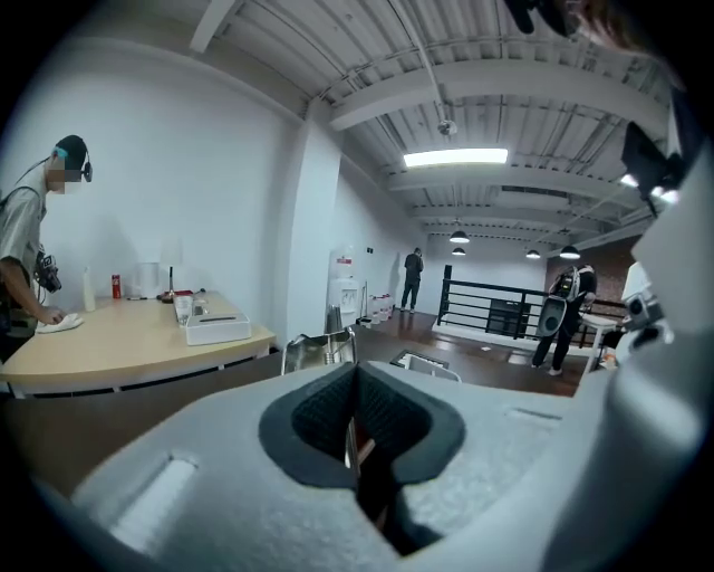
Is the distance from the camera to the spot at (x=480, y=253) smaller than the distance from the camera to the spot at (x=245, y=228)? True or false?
false

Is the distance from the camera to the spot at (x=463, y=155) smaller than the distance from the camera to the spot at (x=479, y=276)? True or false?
true

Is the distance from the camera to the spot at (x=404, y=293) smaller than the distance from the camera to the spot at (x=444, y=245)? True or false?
true

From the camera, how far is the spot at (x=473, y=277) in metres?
4.66 m

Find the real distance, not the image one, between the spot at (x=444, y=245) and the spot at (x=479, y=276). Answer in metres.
1.49 m

